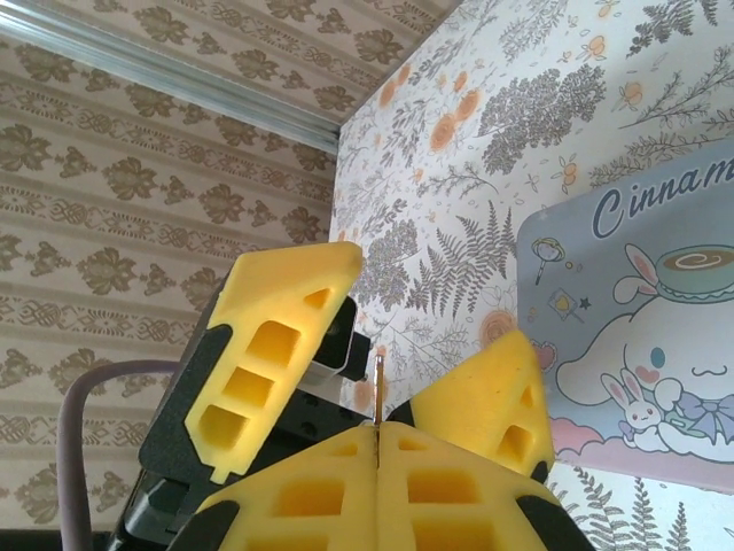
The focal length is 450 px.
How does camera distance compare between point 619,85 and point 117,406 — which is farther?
point 117,406

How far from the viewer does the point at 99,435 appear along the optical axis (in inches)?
22.70

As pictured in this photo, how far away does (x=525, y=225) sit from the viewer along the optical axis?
0.826 ft

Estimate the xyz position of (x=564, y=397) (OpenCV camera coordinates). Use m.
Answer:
(0.091, 0.058, 0.209)

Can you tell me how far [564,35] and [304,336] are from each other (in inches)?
14.45

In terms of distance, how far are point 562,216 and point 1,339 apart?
64.6cm

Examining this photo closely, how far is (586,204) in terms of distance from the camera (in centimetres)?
21.9

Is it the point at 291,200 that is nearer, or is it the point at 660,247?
the point at 660,247

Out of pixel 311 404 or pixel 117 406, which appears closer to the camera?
pixel 311 404

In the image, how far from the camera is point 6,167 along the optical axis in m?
0.581

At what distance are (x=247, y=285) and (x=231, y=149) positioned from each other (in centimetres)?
69.7

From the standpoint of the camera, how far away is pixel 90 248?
0.612 meters

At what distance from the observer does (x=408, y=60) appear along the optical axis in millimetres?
589

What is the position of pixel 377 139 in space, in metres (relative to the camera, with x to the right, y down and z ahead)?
(0.010, -0.188, 0.622)

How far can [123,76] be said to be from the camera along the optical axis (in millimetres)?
674

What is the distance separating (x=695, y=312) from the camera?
16.8 cm

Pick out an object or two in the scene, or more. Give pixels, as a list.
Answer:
- thin silvery metal key [379, 388]

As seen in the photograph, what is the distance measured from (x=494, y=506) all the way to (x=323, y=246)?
2.96 inches
